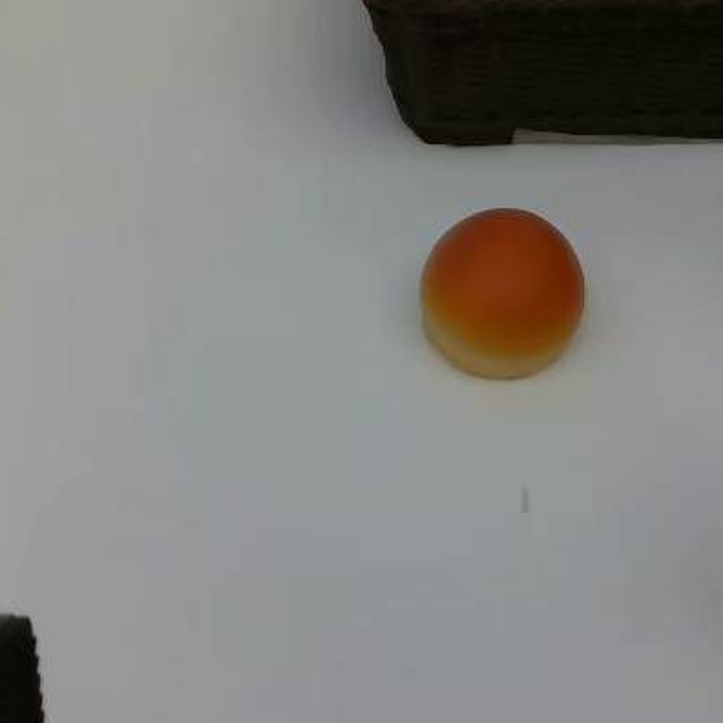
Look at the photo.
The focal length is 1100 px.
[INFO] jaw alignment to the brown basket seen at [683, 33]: right: 129 millimeters / up: 25 millimeters
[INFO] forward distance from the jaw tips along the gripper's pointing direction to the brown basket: 376 millimeters
